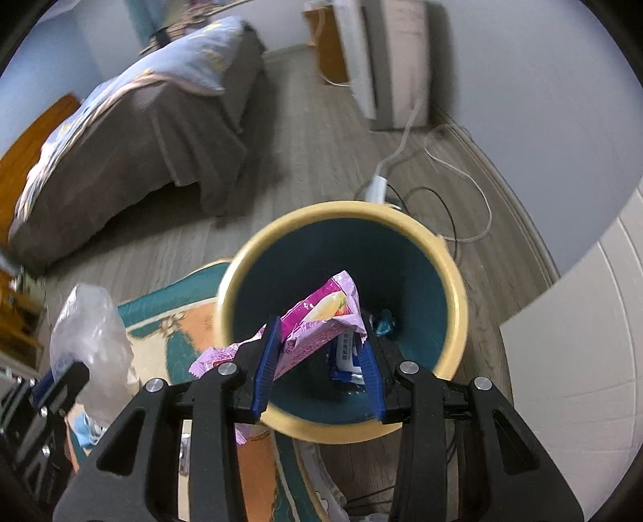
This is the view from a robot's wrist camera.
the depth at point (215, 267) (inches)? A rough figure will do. 13 inches
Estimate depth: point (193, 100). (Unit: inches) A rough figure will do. 21 inches
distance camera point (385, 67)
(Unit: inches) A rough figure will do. 23 inches
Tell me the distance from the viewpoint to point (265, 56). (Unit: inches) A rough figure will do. 86 inches
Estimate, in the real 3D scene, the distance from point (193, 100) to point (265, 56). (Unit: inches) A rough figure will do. 104 inches
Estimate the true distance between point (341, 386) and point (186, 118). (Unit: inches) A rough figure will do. 29 inches
